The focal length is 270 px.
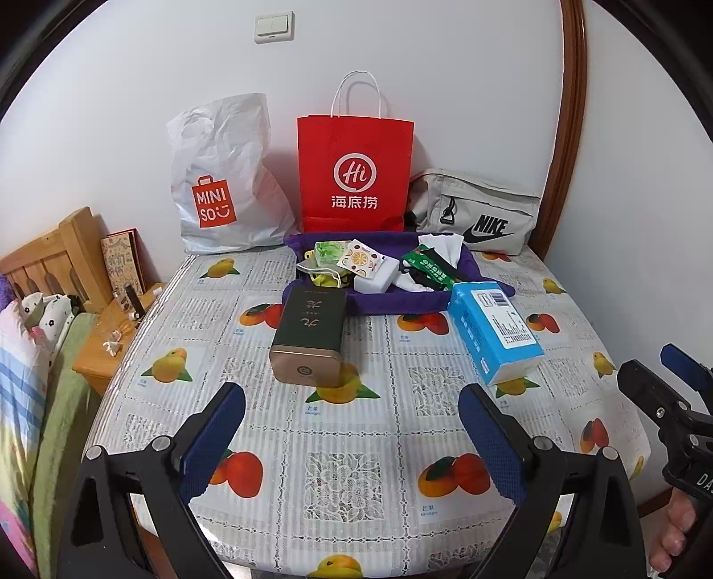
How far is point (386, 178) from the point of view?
1.684 feet

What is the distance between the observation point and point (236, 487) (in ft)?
0.732

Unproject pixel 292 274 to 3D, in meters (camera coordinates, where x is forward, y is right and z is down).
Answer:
(0.497, -0.109, -0.064)

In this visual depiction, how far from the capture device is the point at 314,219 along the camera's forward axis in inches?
22.74

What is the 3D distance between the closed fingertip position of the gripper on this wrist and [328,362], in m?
0.168

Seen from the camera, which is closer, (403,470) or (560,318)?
(403,470)

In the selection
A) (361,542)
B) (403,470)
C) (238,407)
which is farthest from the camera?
(403,470)

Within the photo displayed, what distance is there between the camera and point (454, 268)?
0.468 metres

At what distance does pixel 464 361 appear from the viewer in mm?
367

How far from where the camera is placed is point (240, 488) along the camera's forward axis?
0.223 metres

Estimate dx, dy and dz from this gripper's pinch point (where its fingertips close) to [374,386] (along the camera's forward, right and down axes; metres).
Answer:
(0.203, 0.028, 0.062)

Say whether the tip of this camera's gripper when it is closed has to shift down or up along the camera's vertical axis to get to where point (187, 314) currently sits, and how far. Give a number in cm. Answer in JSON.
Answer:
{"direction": "up", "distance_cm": 2.6}

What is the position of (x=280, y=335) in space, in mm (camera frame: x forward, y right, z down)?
(307, -83, 30)

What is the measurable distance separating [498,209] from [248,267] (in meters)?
0.570

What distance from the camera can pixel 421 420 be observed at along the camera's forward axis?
297mm

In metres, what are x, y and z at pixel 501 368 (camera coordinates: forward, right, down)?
(0.302, 0.189, 0.074)

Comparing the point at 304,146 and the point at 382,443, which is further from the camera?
the point at 304,146

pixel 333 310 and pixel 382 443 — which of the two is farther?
pixel 333 310

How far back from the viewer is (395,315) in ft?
1.404

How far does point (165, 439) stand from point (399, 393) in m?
0.294

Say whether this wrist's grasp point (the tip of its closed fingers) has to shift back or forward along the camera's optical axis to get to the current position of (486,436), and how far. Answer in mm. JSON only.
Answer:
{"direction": "back", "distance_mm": 47}

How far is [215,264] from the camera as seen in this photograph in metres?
0.515

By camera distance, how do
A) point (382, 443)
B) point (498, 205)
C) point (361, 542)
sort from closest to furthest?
point (361, 542) → point (382, 443) → point (498, 205)

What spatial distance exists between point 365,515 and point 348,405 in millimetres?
133

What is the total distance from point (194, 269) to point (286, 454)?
1.404 feet

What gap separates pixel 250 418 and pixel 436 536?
0.796ft

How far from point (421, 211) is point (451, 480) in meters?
0.541
